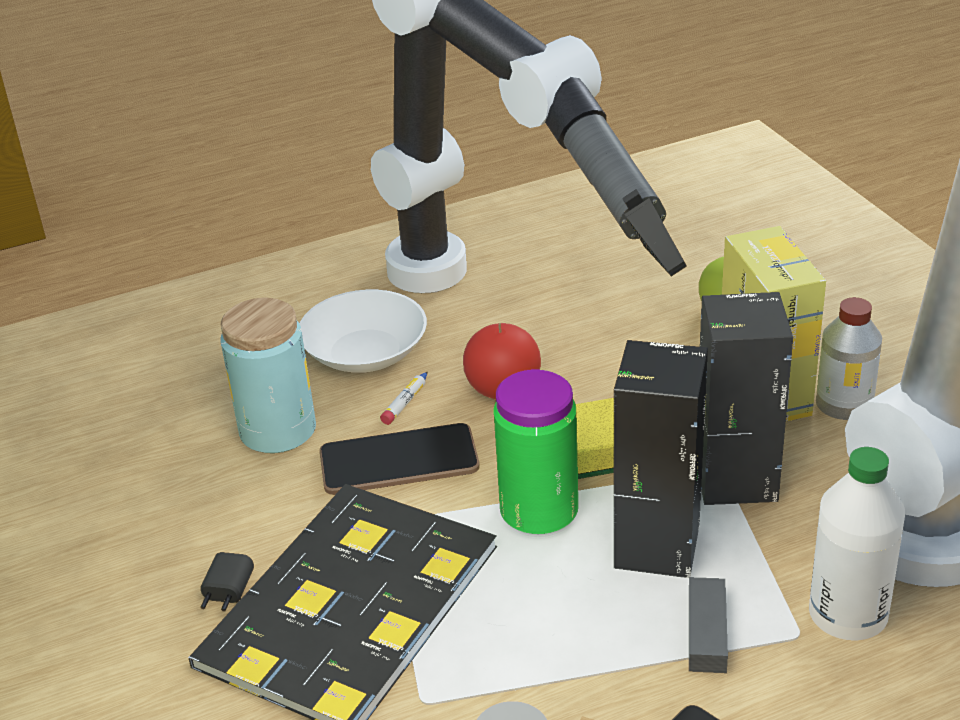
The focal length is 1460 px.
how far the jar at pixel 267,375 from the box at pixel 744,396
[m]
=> 0.45m
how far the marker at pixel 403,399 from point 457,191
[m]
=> 2.02m
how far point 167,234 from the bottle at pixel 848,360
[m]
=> 2.27m
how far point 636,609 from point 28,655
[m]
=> 0.53m
